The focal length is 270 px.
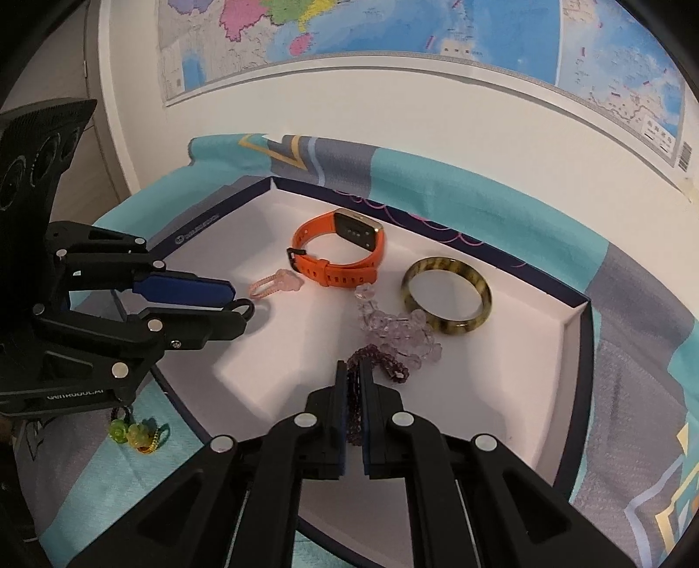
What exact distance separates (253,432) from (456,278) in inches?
6.44

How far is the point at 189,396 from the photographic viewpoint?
127 millimetres

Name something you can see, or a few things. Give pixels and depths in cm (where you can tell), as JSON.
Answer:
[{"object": "dark purple beaded bracelet", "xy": [387, 360]}, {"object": "map", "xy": [393, 31]}, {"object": "tray", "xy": [297, 344], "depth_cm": 15.0}]

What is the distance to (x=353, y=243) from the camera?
208mm

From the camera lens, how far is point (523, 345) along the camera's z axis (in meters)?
0.144

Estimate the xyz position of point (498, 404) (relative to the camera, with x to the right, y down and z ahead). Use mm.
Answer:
(80, 56, 122)

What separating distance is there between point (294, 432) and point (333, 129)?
1.054 feet

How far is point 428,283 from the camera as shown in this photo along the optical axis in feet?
0.589

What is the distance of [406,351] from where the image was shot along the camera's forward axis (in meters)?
0.136

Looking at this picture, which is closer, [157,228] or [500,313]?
[500,313]

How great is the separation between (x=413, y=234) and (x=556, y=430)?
16.4 centimetres

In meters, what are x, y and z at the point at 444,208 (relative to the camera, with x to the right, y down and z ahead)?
(0.092, -0.092, 0.241)

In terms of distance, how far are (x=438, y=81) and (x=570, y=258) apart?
205 millimetres

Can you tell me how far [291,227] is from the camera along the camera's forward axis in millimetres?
226

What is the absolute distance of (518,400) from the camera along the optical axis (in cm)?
12.2

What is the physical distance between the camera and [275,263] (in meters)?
0.195

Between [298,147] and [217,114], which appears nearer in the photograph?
[298,147]

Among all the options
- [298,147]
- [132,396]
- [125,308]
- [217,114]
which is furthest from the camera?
[217,114]
